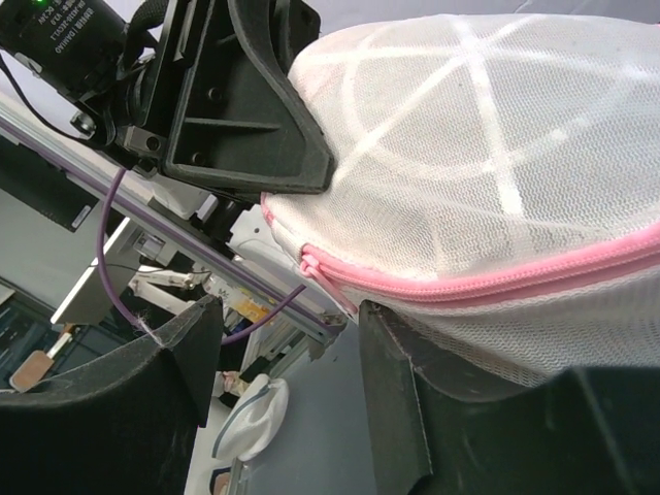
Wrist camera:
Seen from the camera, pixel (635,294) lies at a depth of 10.6 centimeters.
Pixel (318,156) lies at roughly 14.9 centimeters from the camera.
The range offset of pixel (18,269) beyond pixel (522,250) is 344.1 centimeters.
